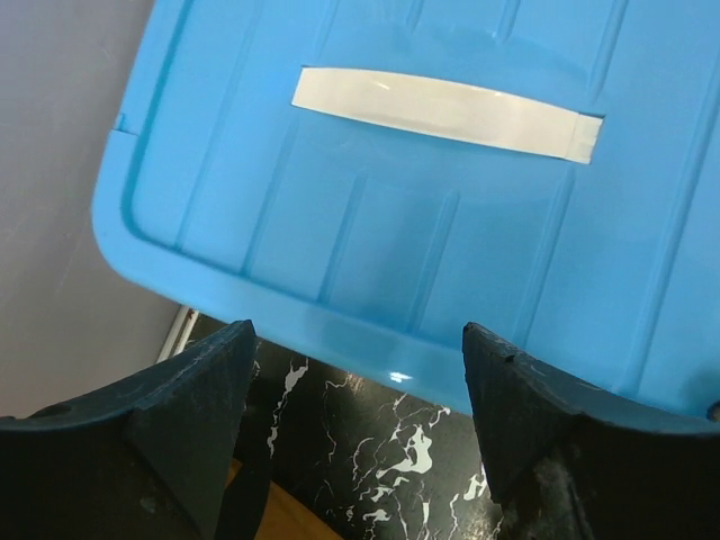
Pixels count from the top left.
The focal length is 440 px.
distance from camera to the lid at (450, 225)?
19.8 cm.
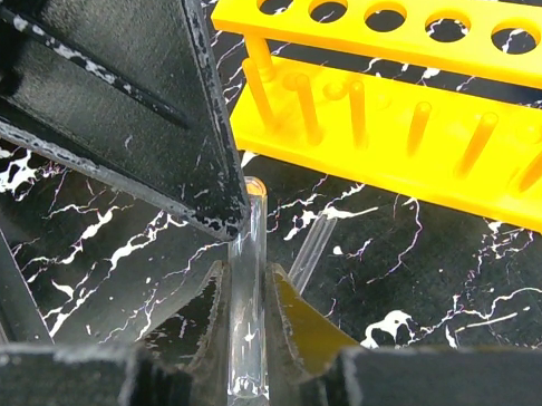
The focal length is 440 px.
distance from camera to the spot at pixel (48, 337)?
30.3 cm.
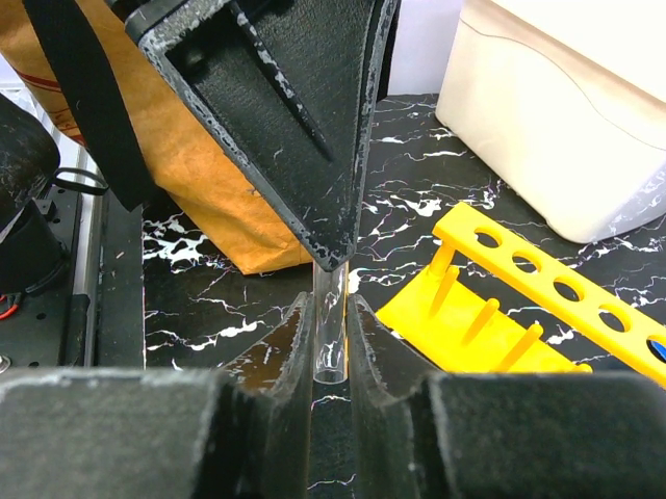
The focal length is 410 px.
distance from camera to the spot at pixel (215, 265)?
36.2 cm.
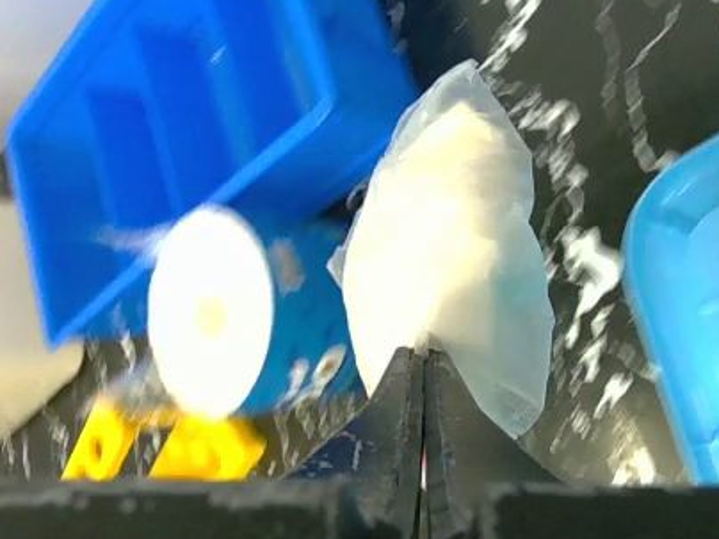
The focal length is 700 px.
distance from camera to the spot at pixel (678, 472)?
30.3 cm.
